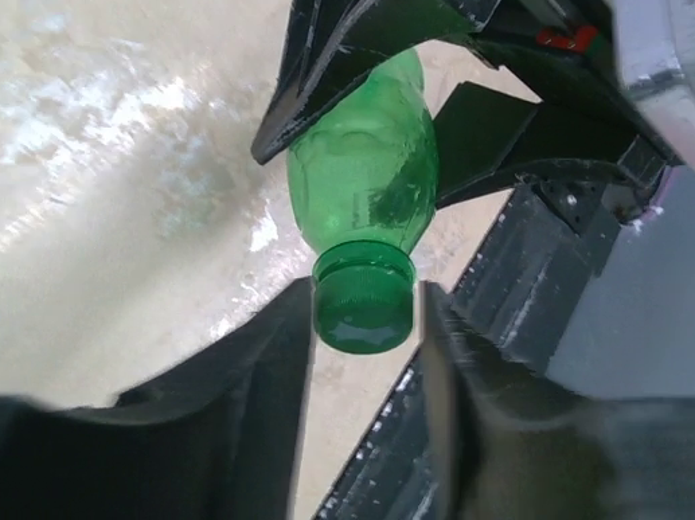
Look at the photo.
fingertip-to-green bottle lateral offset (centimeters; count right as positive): -0.2
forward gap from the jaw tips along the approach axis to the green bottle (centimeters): 4.6
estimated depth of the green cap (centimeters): 15.1
